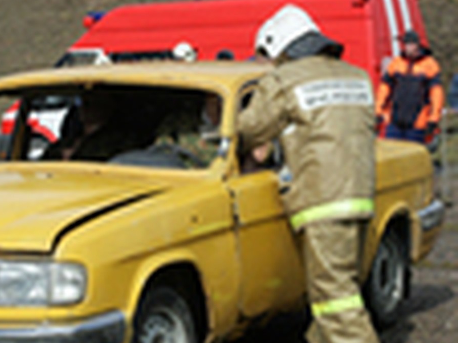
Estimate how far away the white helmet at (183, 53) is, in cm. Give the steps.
Endpoints: (171, 52), (196, 52)
Actual size ≈ 24.5 cm
Size in pixels = 196 − 171 = 25 px
Focal length ≈ 1270 px
Depth = focal length × actual size / size in pixels = 1270 × 24.5 / 25 = 1244.6 cm
